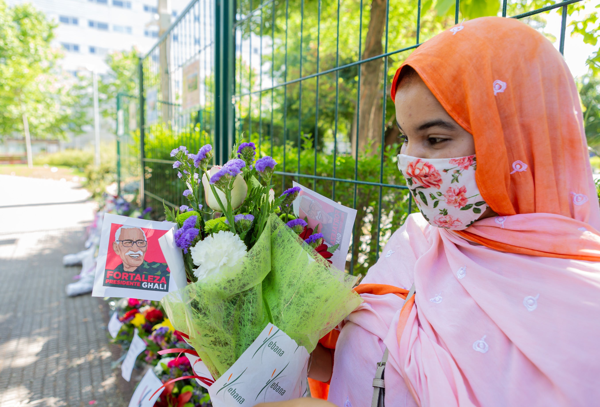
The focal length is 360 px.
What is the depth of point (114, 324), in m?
2.730
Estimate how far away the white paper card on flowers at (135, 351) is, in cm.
214.6
